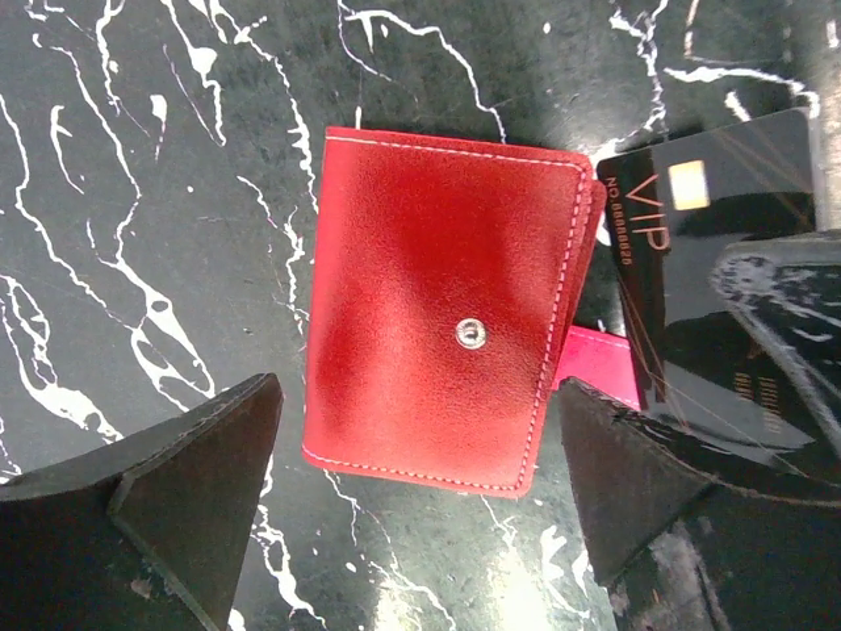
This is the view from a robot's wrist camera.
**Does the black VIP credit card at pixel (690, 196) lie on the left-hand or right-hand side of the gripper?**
Right

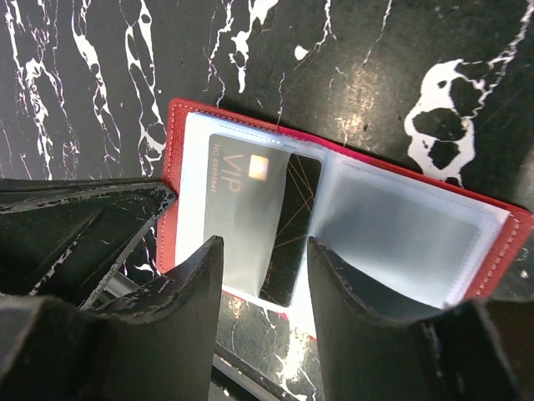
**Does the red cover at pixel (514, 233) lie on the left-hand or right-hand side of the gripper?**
Right

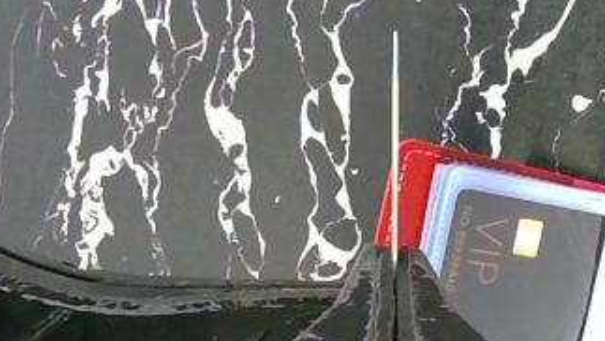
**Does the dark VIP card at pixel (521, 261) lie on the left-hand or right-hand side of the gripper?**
Right

